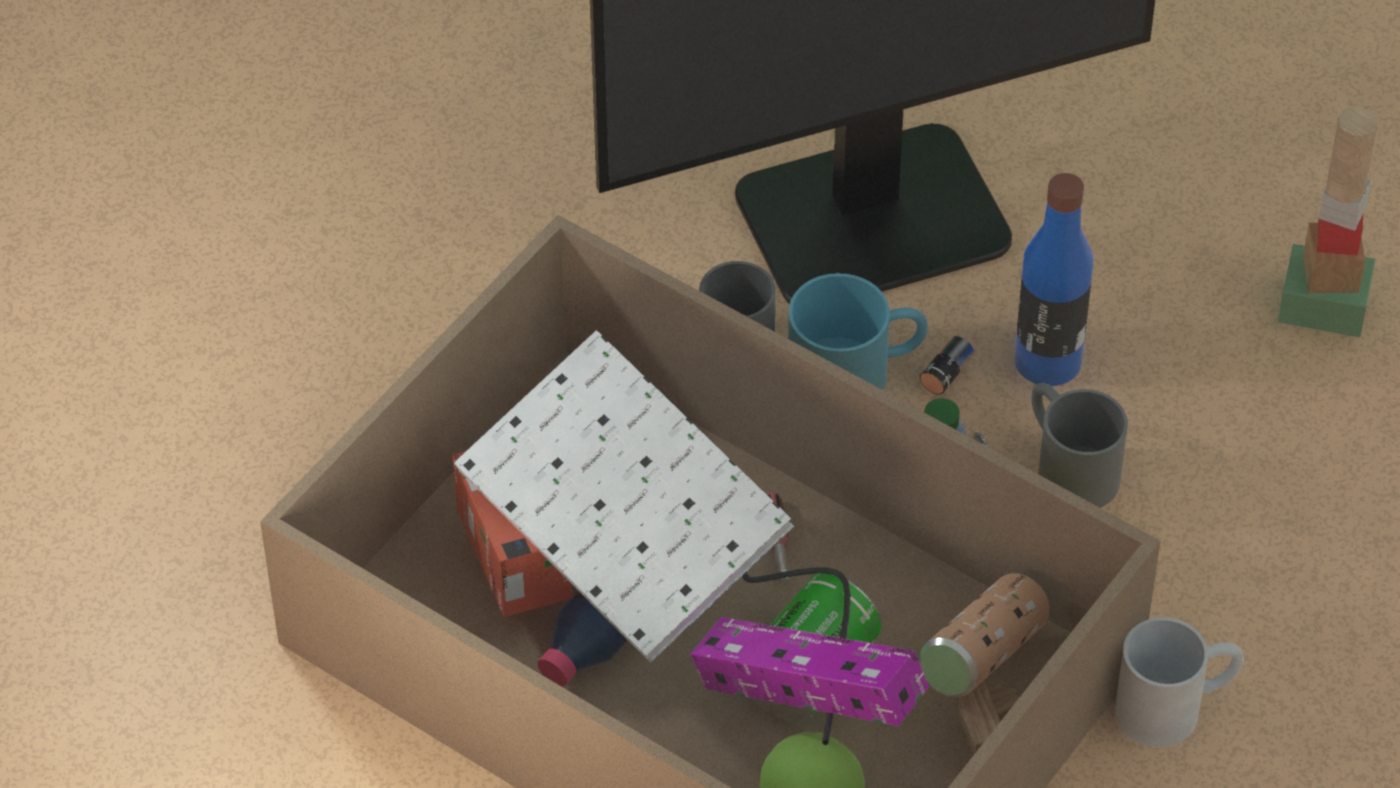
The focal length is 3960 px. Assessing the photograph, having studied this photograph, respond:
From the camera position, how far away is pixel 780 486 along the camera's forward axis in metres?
3.405

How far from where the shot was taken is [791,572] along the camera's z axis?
3246mm

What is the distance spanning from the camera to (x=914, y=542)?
3.362 meters

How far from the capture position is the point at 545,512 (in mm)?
3218

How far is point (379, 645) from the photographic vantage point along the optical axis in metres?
3.195

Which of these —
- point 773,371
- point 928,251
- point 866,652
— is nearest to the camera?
point 866,652

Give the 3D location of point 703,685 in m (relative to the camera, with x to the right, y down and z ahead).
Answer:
(0.003, 0.241, 3.277)

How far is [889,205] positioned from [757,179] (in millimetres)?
124

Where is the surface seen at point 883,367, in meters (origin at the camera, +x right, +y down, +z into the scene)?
(0.160, -0.023, 3.447)

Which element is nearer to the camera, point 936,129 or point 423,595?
point 423,595

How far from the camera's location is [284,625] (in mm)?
3278

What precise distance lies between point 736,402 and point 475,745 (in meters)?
0.391

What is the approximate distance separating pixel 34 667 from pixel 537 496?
1.479 feet

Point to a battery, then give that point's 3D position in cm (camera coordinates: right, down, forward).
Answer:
(947, 365), at (21.6, -2.5, 346.0)

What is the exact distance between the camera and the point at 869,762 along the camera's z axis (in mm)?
3229

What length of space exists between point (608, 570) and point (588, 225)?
500 mm

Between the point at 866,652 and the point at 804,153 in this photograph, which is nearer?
the point at 866,652

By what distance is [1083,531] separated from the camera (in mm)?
3198

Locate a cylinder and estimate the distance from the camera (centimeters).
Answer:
(1351,154), 335.3 centimeters
